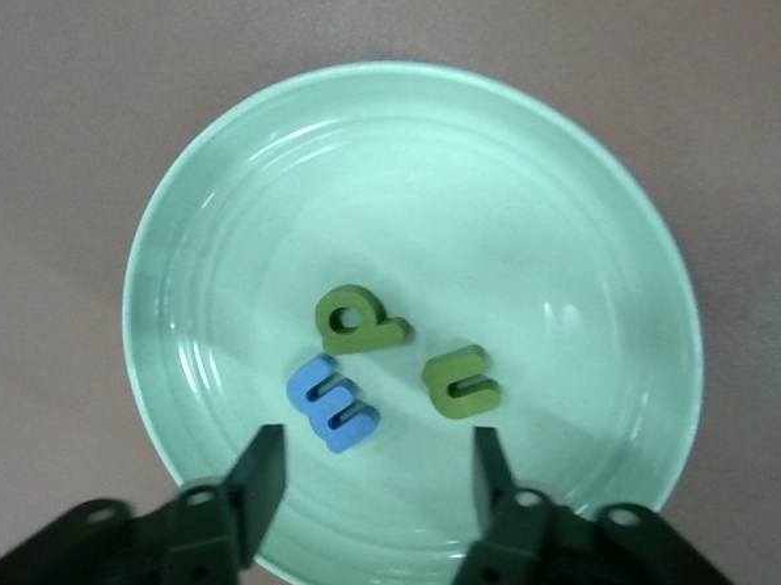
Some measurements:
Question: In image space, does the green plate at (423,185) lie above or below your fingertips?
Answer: above

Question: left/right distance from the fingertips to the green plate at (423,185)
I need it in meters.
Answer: 0.015 m right

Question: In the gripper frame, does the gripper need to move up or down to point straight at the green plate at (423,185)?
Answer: up

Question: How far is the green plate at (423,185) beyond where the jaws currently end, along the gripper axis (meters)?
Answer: 0.020 m

